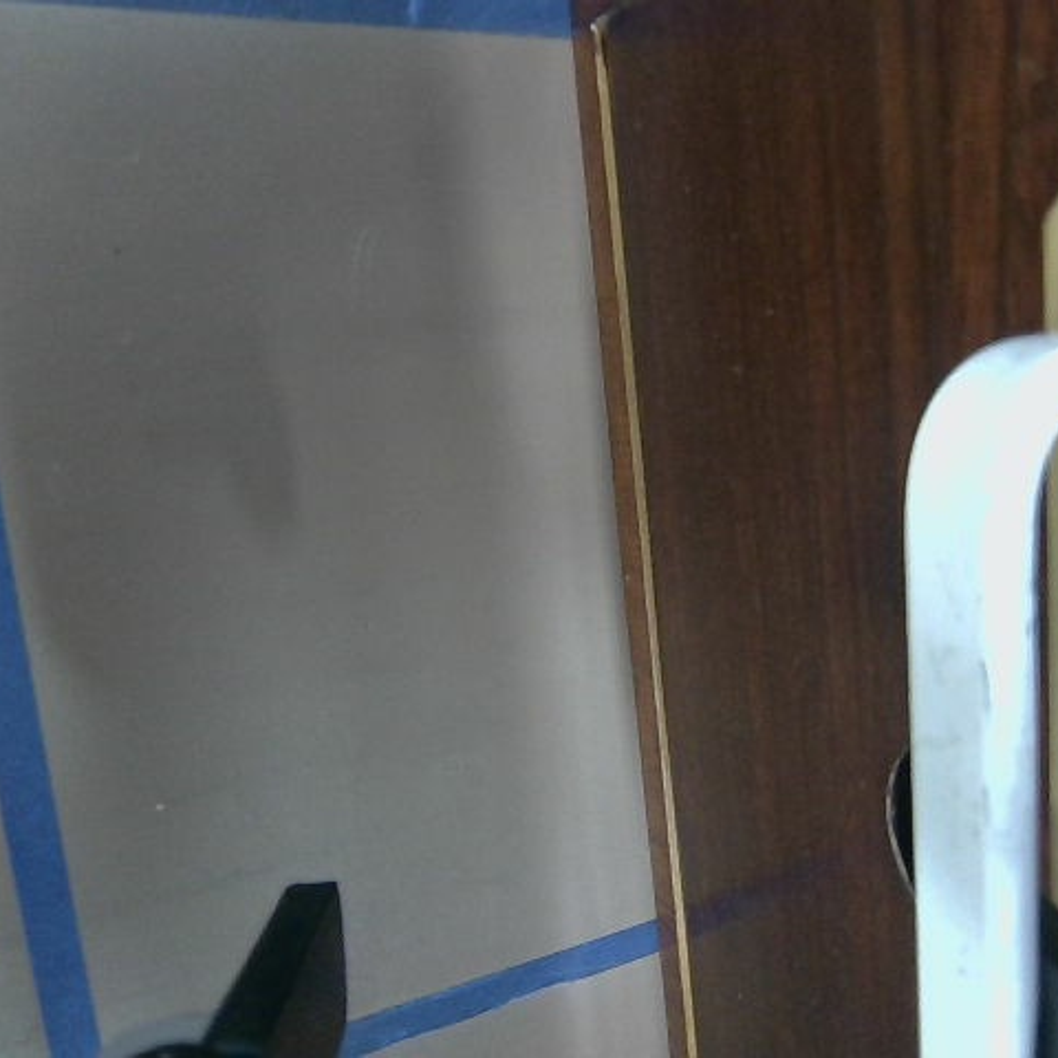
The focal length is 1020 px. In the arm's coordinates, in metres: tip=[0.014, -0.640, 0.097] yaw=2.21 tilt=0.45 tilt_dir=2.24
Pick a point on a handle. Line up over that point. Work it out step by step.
Handle: at (981, 706)
Spot straight below the gripper: (439, 732)
Gap right in the image ~ 0.012 m
Gap up in the image ~ 0.042 m
Image right, in the arm's axes = (cos(yaw), sin(yaw)) = (cos(2.21), sin(2.21)) = (-0.597, 0.803)
Image up, in the arm's axes = (-sin(yaw), cos(yaw)) = (-0.803, -0.597)
Move = gap right * image right + gap up * image up = 0.012 * (-0.597, 0.803) + 0.042 * (-0.803, -0.597) = (-0.041, -0.015) m
Goal = tip + move = (0.014, -0.640) + (-0.041, -0.015) = (-0.027, -0.655) m
Length of the move = sqrt((-0.041)**2 + (-0.015)**2) = 0.044 m
Lined up already (within 0.02 m)? 0.044 >= 0.02, so no
